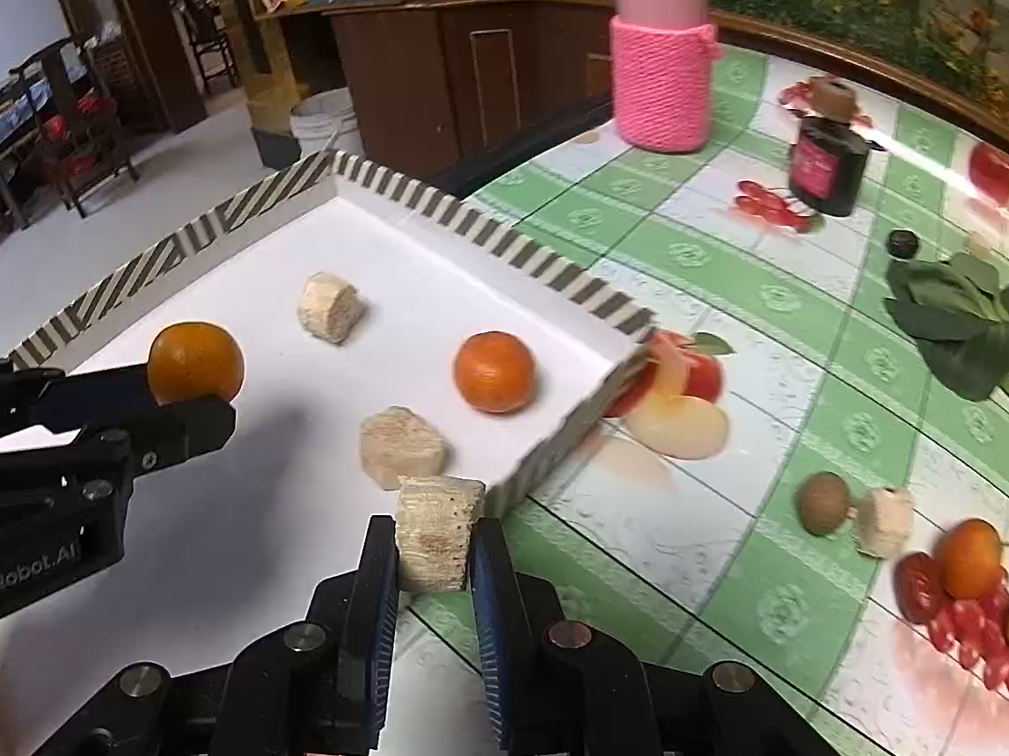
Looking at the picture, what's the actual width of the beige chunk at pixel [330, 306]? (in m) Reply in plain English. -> Something like 0.028 m.
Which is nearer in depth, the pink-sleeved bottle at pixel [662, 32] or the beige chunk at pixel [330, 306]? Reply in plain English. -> The beige chunk, by the look of it.
